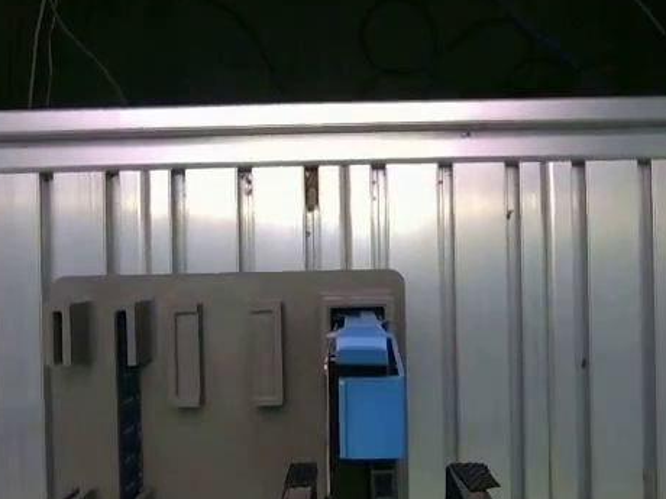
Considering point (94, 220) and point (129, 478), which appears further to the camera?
point (94, 220)

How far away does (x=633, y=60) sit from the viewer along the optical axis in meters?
1.18

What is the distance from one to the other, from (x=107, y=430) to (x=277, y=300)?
12.6 centimetres

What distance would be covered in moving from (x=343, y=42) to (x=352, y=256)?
3.104 ft

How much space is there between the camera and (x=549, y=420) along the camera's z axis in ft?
1.11

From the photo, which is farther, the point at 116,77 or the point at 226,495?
the point at 116,77

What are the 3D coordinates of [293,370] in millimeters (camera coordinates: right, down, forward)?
(-23, 71, 333)

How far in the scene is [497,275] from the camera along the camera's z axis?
34.2cm

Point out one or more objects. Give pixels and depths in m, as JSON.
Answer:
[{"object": "plate", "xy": [223, 447], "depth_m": 0.333}, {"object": "disk", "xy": [367, 405], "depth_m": 0.181}]

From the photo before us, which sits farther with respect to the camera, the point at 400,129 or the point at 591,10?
the point at 591,10

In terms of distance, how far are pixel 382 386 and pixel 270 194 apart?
0.623ft

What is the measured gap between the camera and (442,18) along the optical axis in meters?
1.18

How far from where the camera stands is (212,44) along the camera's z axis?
119.6cm

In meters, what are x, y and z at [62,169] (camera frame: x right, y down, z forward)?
(-0.163, -0.048, 0.352)

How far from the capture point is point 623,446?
33.5cm

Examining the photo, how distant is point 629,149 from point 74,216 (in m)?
0.34

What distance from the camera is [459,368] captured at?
13.38 inches

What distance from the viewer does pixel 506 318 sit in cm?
34.1
